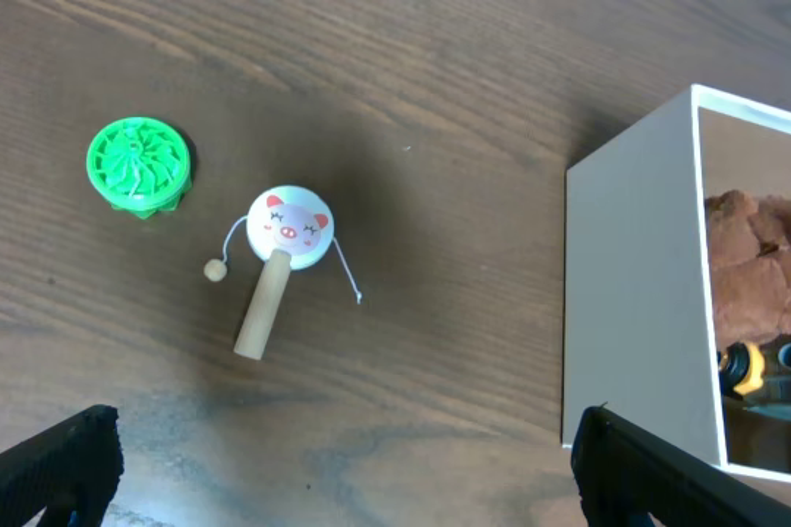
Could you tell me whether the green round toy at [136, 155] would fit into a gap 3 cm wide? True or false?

False

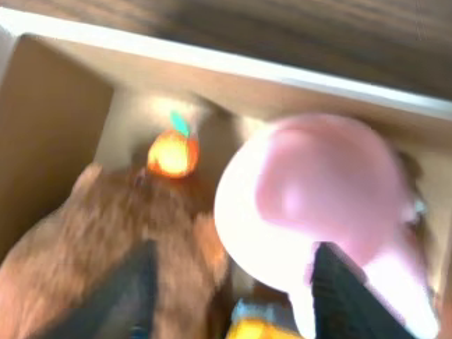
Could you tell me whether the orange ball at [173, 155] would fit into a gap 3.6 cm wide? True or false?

True

